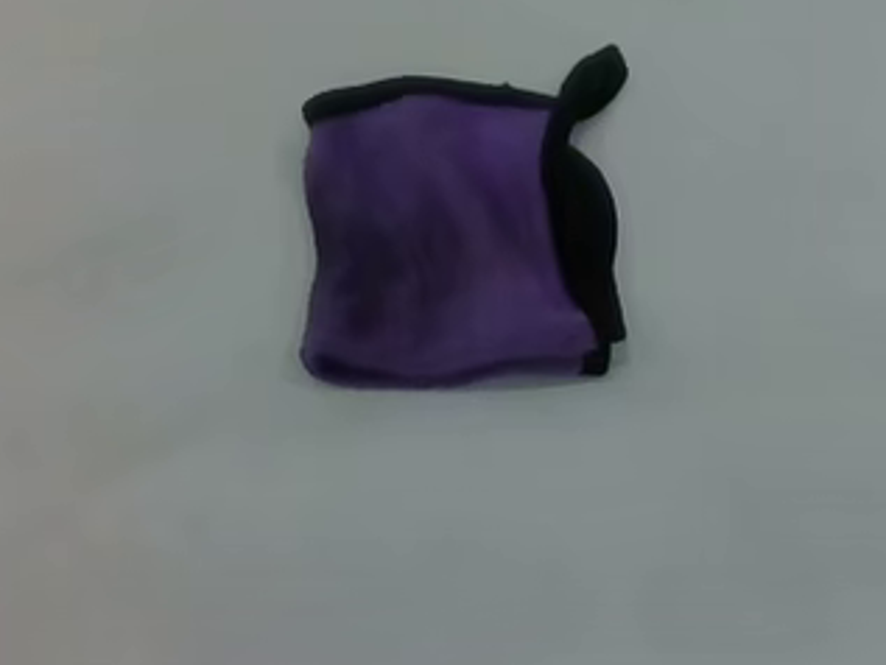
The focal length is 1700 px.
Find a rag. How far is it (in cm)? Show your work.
Location: (445, 233)
Opposite edges: (310, 214), (617, 218)
Size in the image = sqrt((617 - 310)**2 + (218 - 214)**2) = 307 px
Actual size ~ 10.7 cm
Distance from the camera = focal length * actual size / size in the image = 1700 * 10.7 / 307 = 59.3 cm
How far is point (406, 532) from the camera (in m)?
0.54
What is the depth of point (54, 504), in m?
0.55
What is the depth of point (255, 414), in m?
0.56
